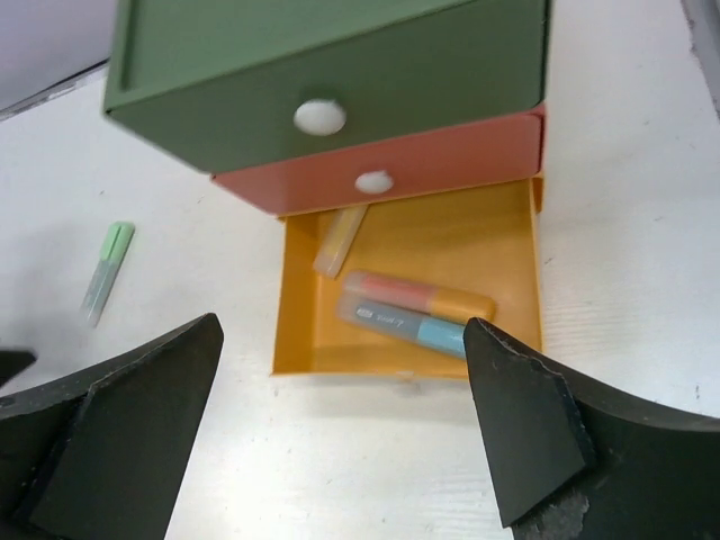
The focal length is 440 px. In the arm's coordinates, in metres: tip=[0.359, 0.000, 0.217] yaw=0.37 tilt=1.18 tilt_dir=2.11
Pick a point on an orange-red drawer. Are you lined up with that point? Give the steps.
Orange-red drawer: at (493, 151)
Where the gripper would land, going straight down: (452, 364)
Error right in the image ~ 0.048 m
Error up in the image ~ 0.102 m
Image right, in the arm's axes = (cos(yaw), sin(yaw)) = (cos(0.37), sin(0.37)) = (0.932, 0.362)
Image up, in the arm's axes = (-sin(yaw), cos(yaw)) = (-0.362, 0.932)
Move = error right * image right + error up * image up = 0.048 * (0.932, 0.362) + 0.102 * (-0.362, 0.932) = (0.008, 0.112) m
Goal = tip + move = (0.359, 0.000) + (0.008, 0.112) = (0.367, 0.112) m
Distance to move = sqrt(0.008**2 + 0.112**2) = 0.112 m
Lined up (within 0.02 m)? 0.112 >= 0.02, so no
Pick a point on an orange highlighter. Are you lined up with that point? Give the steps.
Orange highlighter: at (451, 304)
Where the gripper would land, going straight down: (452, 364)
Error right in the image ~ 0.004 m
Error up in the image ~ 0.041 m
Image right, in the arm's axes = (cos(yaw), sin(yaw)) = (cos(0.37), sin(0.37)) = (0.932, 0.362)
Image up, in the arm's axes = (-sin(yaw), cos(yaw)) = (-0.362, 0.932)
Move = error right * image right + error up * image up = 0.004 * (0.932, 0.362) + 0.041 * (-0.362, 0.932) = (-0.011, 0.040) m
Goal = tip + move = (0.359, 0.000) + (-0.011, 0.040) = (0.348, 0.040) m
Distance to move = sqrt((-0.011)**2 + 0.040**2) = 0.041 m
Lined up (within 0.02 m)? 0.041 >= 0.02, so no
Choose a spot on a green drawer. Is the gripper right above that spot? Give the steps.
Green drawer: at (210, 78)
Where the gripper would land, going straight down: (452, 364)
Error right in the image ~ -0.047 m
Error up in the image ~ 0.095 m
Image right, in the arm's axes = (cos(yaw), sin(yaw)) = (cos(0.37), sin(0.37)) = (0.932, 0.362)
Image up, in the arm's axes = (-sin(yaw), cos(yaw)) = (-0.362, 0.932)
Move = error right * image right + error up * image up = -0.047 * (0.932, 0.362) + 0.095 * (-0.362, 0.932) = (-0.078, 0.072) m
Goal = tip + move = (0.359, 0.000) + (-0.078, 0.072) = (0.281, 0.072) m
Distance to move = sqrt((-0.078)**2 + 0.072**2) = 0.106 m
Lined up (within 0.02 m)? 0.106 >= 0.02, so no
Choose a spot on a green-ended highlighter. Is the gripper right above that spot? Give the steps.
Green-ended highlighter: at (120, 231)
Where the gripper would land, going straight down: (452, 364)
Error right in the image ~ -0.348 m
Error up in the image ~ 0.146 m
Image right, in the arm's axes = (cos(yaw), sin(yaw)) = (cos(0.37), sin(0.37)) = (0.932, 0.362)
Image up, in the arm's axes = (-sin(yaw), cos(yaw)) = (-0.362, 0.932)
Move = error right * image right + error up * image up = -0.348 * (0.932, 0.362) + 0.146 * (-0.362, 0.932) = (-0.377, 0.010) m
Goal = tip + move = (0.359, 0.000) + (-0.377, 0.010) = (-0.018, 0.010) m
Distance to move = sqrt((-0.377)**2 + 0.010**2) = 0.377 m
Lined up (within 0.02 m)? 0.377 >= 0.02, so no
